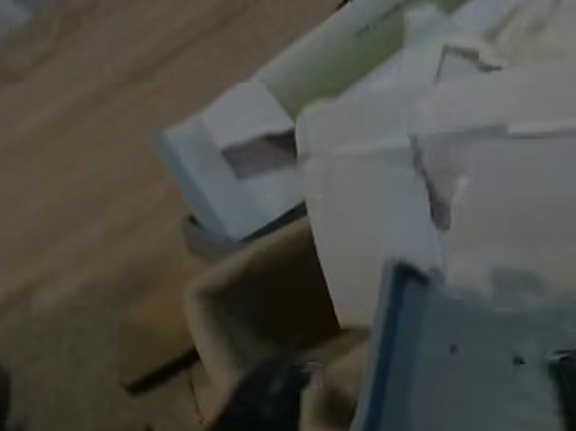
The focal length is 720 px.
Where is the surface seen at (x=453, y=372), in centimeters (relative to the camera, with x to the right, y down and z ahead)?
(3.4, 3.1, 13.8)

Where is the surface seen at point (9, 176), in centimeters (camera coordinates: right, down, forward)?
(-15.8, -2.2, 42.5)

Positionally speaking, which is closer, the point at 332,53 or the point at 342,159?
the point at 342,159

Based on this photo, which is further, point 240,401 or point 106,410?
point 106,410

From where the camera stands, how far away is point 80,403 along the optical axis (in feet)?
0.908

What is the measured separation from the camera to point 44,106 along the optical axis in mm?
457

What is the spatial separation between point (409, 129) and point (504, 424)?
67 millimetres

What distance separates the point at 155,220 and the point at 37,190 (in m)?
0.108

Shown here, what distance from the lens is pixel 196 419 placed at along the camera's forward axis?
241mm

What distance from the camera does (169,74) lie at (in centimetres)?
39.7

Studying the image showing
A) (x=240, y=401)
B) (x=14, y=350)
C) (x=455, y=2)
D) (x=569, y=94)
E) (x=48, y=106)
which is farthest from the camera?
(x=48, y=106)

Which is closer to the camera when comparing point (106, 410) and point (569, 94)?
point (569, 94)

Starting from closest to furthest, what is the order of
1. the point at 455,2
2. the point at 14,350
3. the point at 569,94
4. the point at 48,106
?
the point at 569,94, the point at 455,2, the point at 14,350, the point at 48,106

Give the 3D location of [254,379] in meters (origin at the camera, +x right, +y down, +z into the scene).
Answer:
(-0.005, 0.023, 0.098)

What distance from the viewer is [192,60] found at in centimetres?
39.3

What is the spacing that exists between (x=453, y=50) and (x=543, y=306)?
0.072m

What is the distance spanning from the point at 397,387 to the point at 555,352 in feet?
0.105

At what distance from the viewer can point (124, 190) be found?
351 mm

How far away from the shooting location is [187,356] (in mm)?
260

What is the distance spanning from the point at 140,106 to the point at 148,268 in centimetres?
12.3

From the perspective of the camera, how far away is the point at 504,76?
150 millimetres

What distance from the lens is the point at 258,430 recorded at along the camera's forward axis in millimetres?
86

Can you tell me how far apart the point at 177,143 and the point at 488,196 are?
137 millimetres
